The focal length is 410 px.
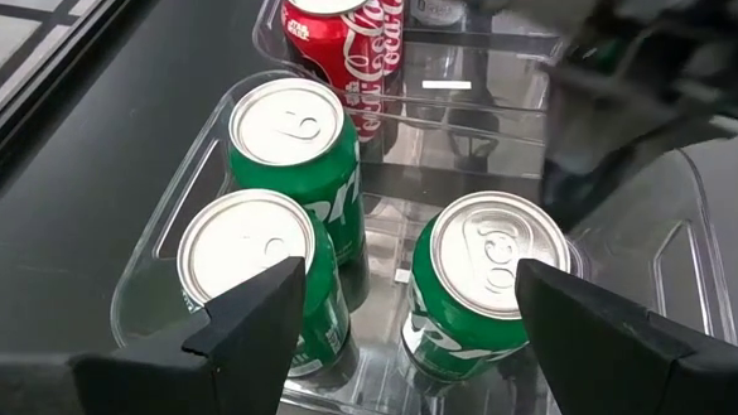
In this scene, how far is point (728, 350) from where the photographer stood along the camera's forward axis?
0.061 m

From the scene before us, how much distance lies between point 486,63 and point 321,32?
0.693 ft

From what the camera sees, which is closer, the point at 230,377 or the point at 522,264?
the point at 230,377

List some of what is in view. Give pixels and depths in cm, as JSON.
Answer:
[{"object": "trayed green can", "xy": [487, 285], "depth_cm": 14.9}]

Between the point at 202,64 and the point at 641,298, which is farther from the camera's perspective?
the point at 202,64

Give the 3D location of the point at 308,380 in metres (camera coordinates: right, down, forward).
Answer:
(-0.037, 0.105, 0.249)

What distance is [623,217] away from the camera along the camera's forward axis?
0.311m

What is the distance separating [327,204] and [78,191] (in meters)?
0.255

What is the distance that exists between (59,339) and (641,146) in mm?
359

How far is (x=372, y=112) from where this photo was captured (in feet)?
1.020

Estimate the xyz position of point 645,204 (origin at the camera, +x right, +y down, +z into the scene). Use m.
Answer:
(0.218, -0.002, 0.316)

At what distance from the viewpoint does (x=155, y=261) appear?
303mm

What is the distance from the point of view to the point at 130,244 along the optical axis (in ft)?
1.021

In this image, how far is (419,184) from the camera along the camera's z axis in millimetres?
329

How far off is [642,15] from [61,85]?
0.476 meters

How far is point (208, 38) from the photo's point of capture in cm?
42.7

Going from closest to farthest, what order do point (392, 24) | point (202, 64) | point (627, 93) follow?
point (627, 93)
point (392, 24)
point (202, 64)

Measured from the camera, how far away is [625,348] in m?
0.065
